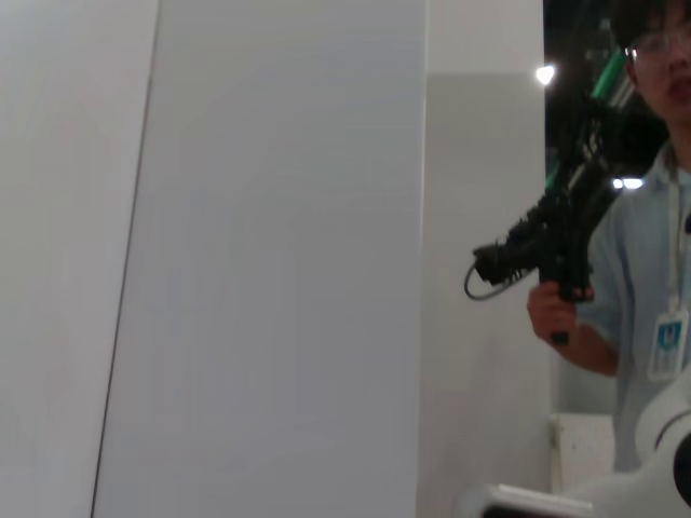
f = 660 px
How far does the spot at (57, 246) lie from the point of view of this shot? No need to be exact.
Somewhere near 68 cm.
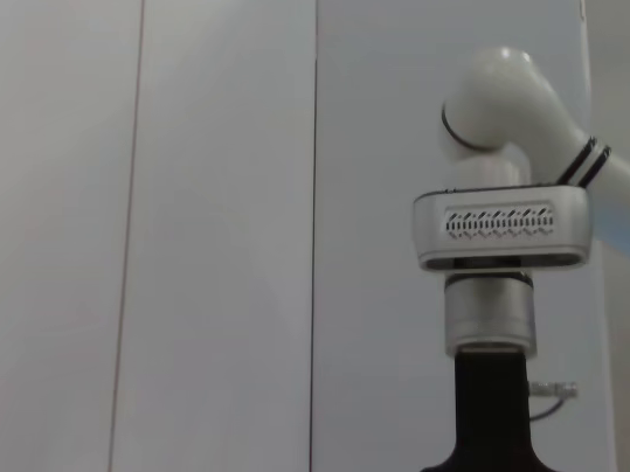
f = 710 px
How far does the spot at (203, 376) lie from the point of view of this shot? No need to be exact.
Somewhere near 76 cm.
